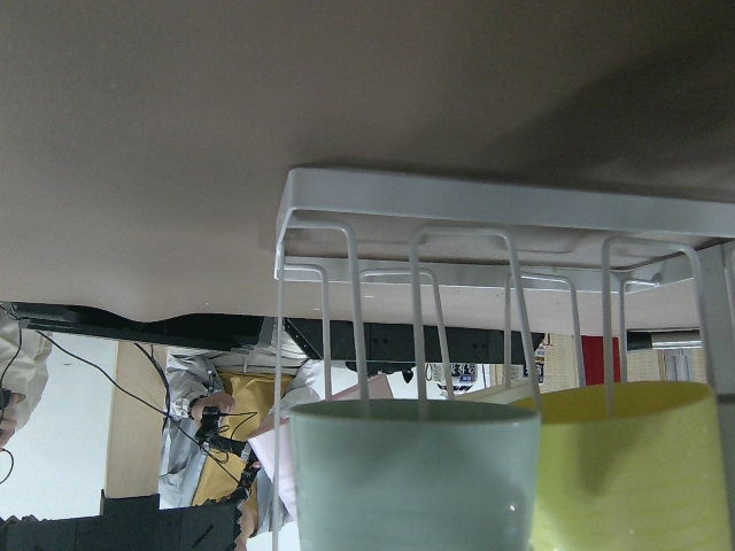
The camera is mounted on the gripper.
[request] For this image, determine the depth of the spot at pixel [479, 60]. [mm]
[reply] I'd estimate 118 millimeters.
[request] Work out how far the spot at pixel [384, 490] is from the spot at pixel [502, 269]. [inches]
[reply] My estimate is 8.5 inches.
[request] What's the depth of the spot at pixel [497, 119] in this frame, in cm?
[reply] Close to 14.5 centimeters.
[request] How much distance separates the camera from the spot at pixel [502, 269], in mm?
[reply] Roughly 324 millimeters.
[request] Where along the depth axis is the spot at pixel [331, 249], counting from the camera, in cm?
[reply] 28.6 centimeters from the camera.
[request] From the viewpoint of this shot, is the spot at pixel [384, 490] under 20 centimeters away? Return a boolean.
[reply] True
